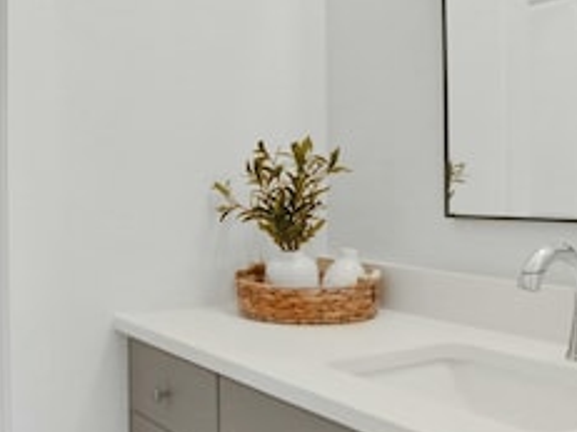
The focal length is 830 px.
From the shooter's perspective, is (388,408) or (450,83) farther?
(450,83)

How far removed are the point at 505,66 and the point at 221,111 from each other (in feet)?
2.09

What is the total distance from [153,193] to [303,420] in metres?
0.75

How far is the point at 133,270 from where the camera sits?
70.8 inches

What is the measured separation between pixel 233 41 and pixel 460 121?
0.56 metres

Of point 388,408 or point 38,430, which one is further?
point 38,430

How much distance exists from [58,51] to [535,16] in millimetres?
959

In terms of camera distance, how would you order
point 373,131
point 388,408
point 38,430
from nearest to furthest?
point 388,408, point 38,430, point 373,131

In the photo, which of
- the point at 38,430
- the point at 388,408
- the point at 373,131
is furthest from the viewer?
the point at 373,131

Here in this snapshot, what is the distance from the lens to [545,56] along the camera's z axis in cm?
161

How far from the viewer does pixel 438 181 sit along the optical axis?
1.83m

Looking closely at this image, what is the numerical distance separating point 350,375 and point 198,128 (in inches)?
30.7

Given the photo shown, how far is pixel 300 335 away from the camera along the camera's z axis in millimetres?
1593

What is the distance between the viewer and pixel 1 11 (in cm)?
163

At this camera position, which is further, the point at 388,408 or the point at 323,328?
the point at 323,328

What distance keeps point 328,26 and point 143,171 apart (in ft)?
2.07

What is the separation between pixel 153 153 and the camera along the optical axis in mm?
1816

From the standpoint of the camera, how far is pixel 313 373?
1277 mm

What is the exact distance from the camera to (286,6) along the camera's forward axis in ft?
6.61

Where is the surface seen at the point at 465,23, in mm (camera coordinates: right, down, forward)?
(368, -404, 1744)

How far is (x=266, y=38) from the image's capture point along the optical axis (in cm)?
198

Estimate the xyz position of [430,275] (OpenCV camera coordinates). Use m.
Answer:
(0.30, 0.12, 1.78)

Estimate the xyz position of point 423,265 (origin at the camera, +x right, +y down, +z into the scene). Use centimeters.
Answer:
(29, 11, 186)
